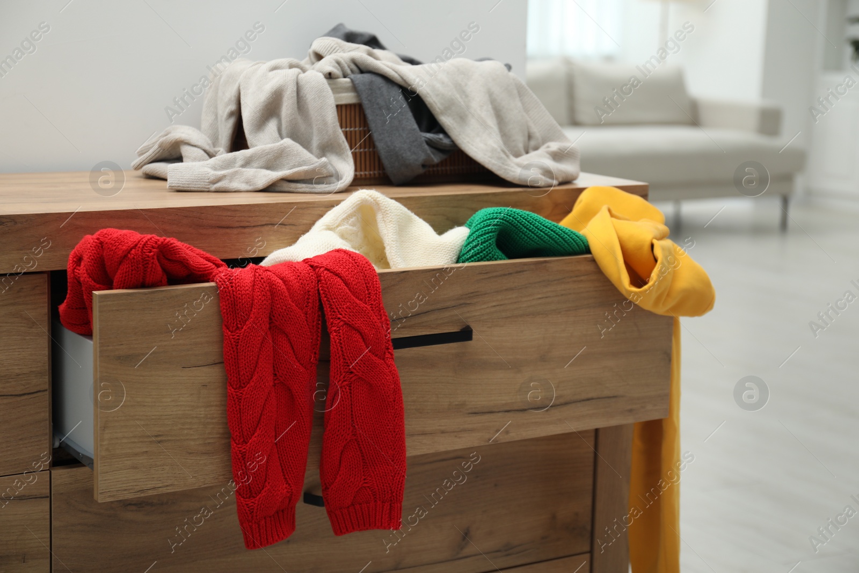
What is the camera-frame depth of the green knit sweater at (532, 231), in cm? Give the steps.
Edge pixels: (457, 257), (589, 248)
True size across the view ~ 17.8 cm
Size in pixels = sqrt((589 - 457)**2 + (257 - 248)**2) = 132 px
Focal length ~ 1760 px
Depth = focal length * true size / size in pixels = 1760 * 17.8 / 132 = 237.3 cm
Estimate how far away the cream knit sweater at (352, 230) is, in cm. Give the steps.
Edge pixels: (266, 256), (455, 262)
True size across the view ~ 25.6 cm
Size in pixels = sqrt((455 - 266)**2 + (262 - 256)**2) = 189 px
Depth = focal length * true size / size in pixels = 1760 * 25.6 / 189 = 238.4 cm
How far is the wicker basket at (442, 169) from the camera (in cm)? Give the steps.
Edge pixels: (330, 80), (490, 179)
True size across the view ~ 27.9 cm
Size in pixels = sqrt((490 - 330)**2 + (179 - 80)**2) = 188 px
Depth = focal length * true size / size in pixels = 1760 * 27.9 / 188 = 261.2 cm
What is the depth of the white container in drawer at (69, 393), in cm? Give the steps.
Edge pixels: (54, 319), (92, 467)
True size across the view ~ 19.7 cm
Size in pixels = sqrt((92 - 54)**2 + (467 - 319)**2) = 153 px
Depth = focal length * true size / size in pixels = 1760 * 19.7 / 153 = 226.6 cm
